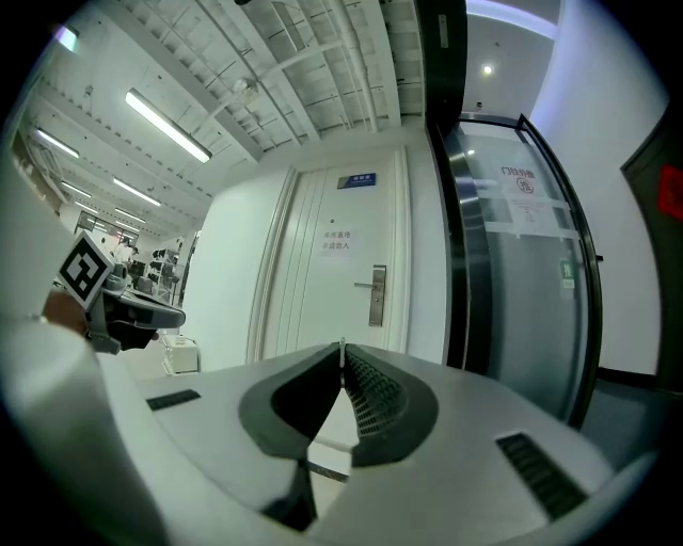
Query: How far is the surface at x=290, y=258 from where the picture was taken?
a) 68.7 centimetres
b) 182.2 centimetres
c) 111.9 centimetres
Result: c)
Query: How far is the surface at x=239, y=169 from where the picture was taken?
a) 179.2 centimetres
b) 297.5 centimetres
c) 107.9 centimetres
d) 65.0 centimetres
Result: a)
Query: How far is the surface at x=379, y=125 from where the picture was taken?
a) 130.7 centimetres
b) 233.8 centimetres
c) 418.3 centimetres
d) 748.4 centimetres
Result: a)
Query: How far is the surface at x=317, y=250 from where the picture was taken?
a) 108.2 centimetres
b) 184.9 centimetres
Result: a)
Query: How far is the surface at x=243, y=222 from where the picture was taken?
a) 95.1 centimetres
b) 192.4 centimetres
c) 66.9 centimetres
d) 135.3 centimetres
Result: d)
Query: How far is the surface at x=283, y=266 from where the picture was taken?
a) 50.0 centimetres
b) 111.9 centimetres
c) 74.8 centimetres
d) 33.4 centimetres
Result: b)
